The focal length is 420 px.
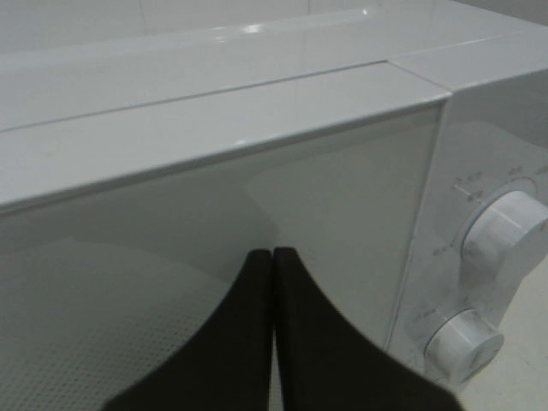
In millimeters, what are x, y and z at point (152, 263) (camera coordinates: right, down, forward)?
(-30, 19, 106)

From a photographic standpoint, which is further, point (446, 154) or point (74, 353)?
point (446, 154)

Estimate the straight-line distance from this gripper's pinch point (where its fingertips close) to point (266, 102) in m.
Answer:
0.056

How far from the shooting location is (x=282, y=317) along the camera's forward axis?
0.091 meters

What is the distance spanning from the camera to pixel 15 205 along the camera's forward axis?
0.085 meters

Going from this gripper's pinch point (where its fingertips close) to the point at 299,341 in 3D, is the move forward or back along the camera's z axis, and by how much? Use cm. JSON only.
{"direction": "back", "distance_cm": 4.6}

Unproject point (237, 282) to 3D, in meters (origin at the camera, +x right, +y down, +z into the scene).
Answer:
(-0.008, 0.022, 0.098)

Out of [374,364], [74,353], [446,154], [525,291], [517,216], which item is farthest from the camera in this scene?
[525,291]

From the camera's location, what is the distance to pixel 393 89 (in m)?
0.129

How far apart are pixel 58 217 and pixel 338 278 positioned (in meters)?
0.093

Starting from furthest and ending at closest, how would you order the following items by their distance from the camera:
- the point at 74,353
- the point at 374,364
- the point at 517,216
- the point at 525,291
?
the point at 525,291 → the point at 517,216 → the point at 74,353 → the point at 374,364

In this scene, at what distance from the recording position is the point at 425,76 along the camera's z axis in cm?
13.7

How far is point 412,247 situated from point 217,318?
10.2 cm

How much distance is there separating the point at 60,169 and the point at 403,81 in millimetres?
101

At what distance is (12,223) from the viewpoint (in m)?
0.086

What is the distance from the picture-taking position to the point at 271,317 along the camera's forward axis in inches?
4.04

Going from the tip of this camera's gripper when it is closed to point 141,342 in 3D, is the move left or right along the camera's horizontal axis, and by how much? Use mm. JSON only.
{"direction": "left", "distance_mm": 36}

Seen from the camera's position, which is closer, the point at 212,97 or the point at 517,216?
the point at 212,97

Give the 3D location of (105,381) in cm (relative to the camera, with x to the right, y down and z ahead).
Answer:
(-4.7, 5.4, 11.9)

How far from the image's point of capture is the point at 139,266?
10.5 cm

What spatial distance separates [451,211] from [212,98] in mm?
102

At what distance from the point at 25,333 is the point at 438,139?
5.00 inches

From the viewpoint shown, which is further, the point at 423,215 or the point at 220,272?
the point at 423,215

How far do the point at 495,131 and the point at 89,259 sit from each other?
0.446ft

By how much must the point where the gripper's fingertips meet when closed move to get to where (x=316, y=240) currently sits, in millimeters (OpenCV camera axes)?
(14, -15, 11)

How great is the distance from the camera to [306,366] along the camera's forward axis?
0.066m

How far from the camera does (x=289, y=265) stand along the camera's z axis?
0.105 metres
